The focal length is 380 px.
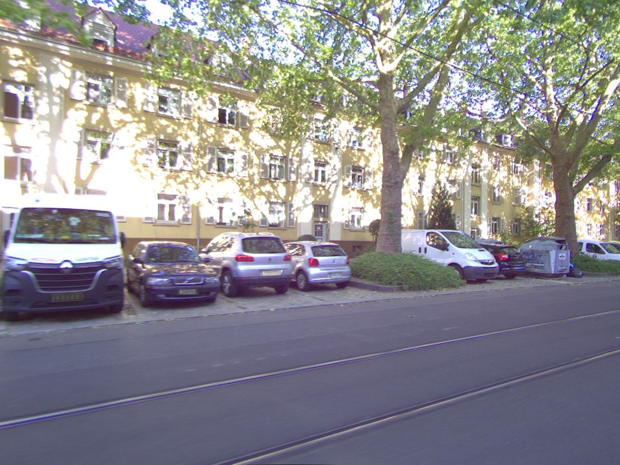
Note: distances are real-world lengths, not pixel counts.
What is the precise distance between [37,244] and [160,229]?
14.6 metres

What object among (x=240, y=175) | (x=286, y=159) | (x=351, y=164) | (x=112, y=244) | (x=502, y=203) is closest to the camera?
(x=112, y=244)

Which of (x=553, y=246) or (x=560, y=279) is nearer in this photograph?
(x=560, y=279)

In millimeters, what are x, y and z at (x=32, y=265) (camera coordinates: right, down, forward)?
(-4769, 548, 6354)

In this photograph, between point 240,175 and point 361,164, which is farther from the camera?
point 361,164

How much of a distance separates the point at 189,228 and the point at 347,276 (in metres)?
12.9

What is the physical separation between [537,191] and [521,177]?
2261 millimetres

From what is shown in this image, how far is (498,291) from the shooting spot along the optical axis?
1164 cm

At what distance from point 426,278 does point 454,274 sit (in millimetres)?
1539

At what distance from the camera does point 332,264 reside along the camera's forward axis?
11.5 m

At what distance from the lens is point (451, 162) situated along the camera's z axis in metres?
34.2

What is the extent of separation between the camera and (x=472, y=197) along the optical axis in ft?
118

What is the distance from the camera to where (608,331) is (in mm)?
6662

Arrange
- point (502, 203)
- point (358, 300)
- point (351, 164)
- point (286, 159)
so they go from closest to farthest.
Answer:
point (358, 300) → point (286, 159) → point (351, 164) → point (502, 203)

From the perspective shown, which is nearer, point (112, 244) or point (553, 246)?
point (112, 244)

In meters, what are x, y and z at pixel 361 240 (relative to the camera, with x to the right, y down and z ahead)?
(3.79, 0.60, 28.66)

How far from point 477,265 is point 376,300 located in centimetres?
606

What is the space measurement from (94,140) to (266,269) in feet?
48.7

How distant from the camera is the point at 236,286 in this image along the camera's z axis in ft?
32.5

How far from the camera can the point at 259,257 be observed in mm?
9785

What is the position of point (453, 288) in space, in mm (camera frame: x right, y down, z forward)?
(4557, 1703, 12330)

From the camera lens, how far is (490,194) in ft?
123

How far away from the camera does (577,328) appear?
270 inches
